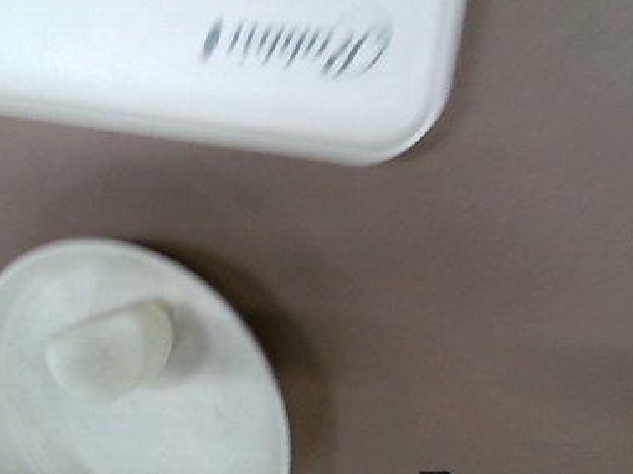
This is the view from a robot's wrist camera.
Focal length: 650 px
**If I'm looking through this camera, how far away is the point at column 489, row 14?
A: 26.8 cm
B: 83.8 cm
C: 47.3 cm**
A: 26.8 cm

**Which of the point at column 59, row 175 or the point at column 501, row 237 is the shorter distance from the camera?
A: the point at column 59, row 175
B: the point at column 501, row 237**
B: the point at column 501, row 237

**What distance is the point at column 94, row 139 from the camera at?
A: 56.4 cm
B: 32.4 cm**
B: 32.4 cm

**Estimate the distance between the camera and the point at column 359, row 374.
A: 145.1 cm
B: 67.5 cm
C: 31.4 cm**
C: 31.4 cm

**depth of the point at column 168, row 319
A: 32.5 cm
B: 8.1 cm
C: 16.3 cm
D: 4.1 cm**
A: 32.5 cm

**camera to the point at column 47, row 242 distance pls
A: 17.0 cm
B: 34.5 cm**
B: 34.5 cm

